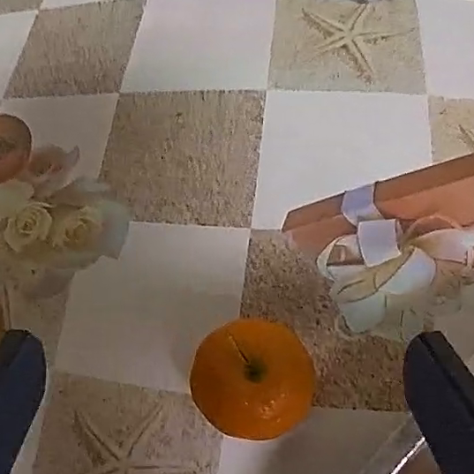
Measured across, the orange at [254, 378] comes to 0.036 m.
